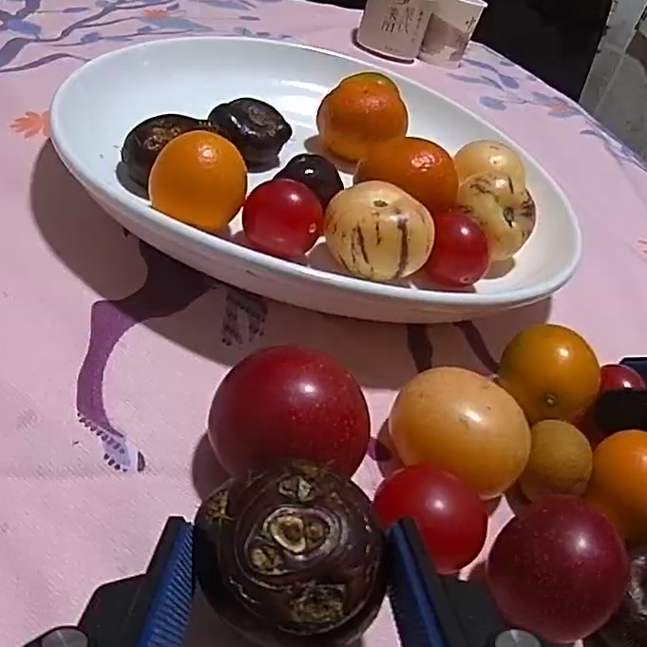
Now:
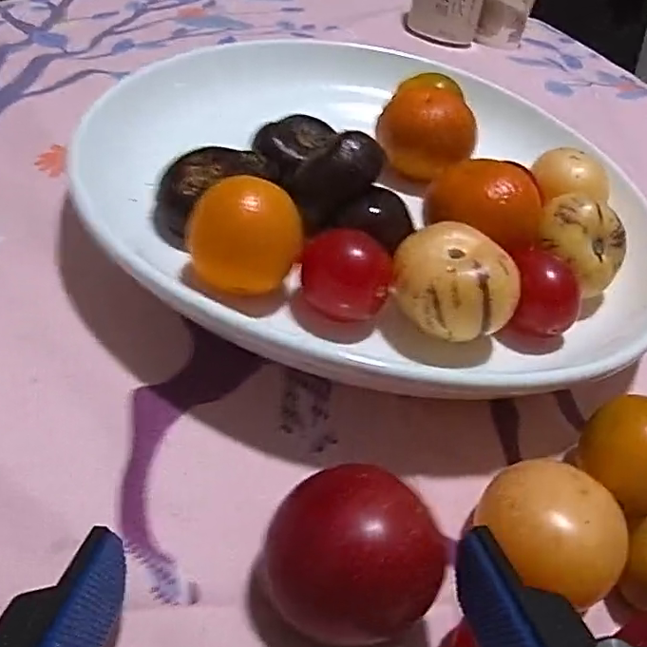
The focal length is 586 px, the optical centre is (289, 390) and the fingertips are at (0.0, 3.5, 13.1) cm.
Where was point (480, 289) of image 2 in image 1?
[399, 230]
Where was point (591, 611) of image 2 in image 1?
[494, 500]
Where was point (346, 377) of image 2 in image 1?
[280, 293]
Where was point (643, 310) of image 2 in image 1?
[547, 266]
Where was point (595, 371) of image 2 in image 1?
[501, 299]
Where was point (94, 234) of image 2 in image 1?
[69, 166]
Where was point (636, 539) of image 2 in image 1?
[538, 440]
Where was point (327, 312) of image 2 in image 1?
[265, 246]
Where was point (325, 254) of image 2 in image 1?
[266, 198]
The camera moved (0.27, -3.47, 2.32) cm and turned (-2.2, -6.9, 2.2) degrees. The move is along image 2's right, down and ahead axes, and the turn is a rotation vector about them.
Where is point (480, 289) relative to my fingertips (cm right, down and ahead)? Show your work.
Same point in image 1: (399, 230)
Lens distortion: small
Corrected for the turn = (399, 230) rotated by (2.2, 6.9, -2.2) degrees = (469, 195)
Disparity in y = 195 - 289 = -94 px
Pixels from centre = 195 - 390 = -195 px
Depth = (focal length * move down - pixels from centre * move ahead) / disparity = (586 * (-3.47) - (-195) * 2.32) / (-94) = (-2033.42 - (-452.4)) / (-94) = -1581.02 / (-94) = 16.8 cm
Right of the camera ~ 5.8 cm
Down from the camera ~ -3.1 cm
From the fingertips = (right, down, depth) - fingertips = (5.8, -3.1, 16.8) - (0.0, 3.5, 13.1) = (5.8, -6.6, 3.7) cm
Between the fingers? no
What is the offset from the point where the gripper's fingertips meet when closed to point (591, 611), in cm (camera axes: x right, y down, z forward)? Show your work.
Same point in image 1: (494, 500)
Lens distortion: too large to triangulate
Estimated depth ~ 14.2 cm
Right of the camera ~ 8.6 cm
Down from the camera ~ 6.3 cm
From the fingertips = (right, down, depth) - fingertips = (8.6, 6.3, 14.2) - (0.0, 3.5, 13.1) = (8.6, 2.8, 1.1) cm
Between the fingers? no
